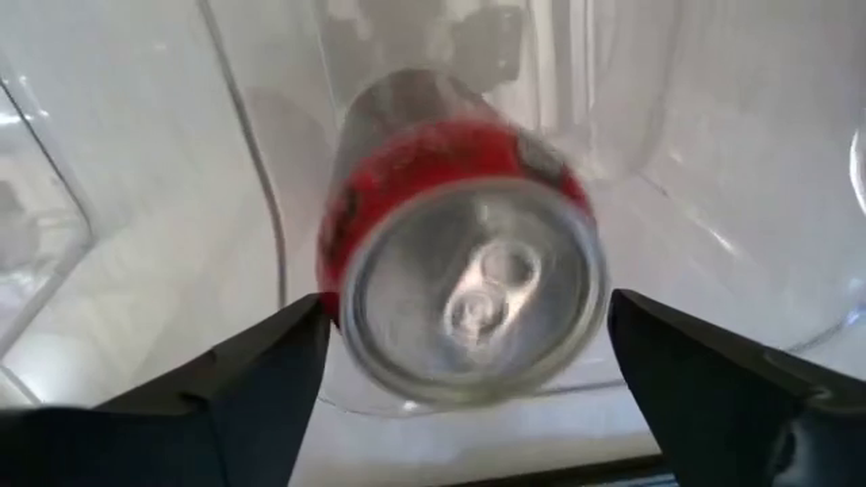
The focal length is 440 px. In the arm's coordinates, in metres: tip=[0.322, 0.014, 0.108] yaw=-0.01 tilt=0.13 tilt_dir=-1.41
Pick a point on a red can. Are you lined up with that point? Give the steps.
Red can: pixel (460, 257)
Where the gripper would land: (476, 318)
Gap right in the image ≈ -0.004 m
Gap up in the image ≈ 0.019 m
Image right, in the arm's axes = (cos(yaw), sin(yaw)) = (cos(-0.01), sin(-0.01)) = (1.000, -0.010)
Image up, in the arm's axes = (-sin(yaw), cos(yaw)) = (0.010, 1.000)
Move = gap right * image right + gap up * image up = -0.004 * (1.000, -0.010) + 0.019 * (0.010, 1.000) = (-0.004, 0.019) m
New position = tip + move = (0.322, 0.014) + (-0.004, 0.019) = (0.318, 0.033) m
Distance to move = sqrt((-0.004)^2 + 0.019^2) = 0.019 m
Lined up (within 0.02 m)? 0.019 < 0.02, so yes
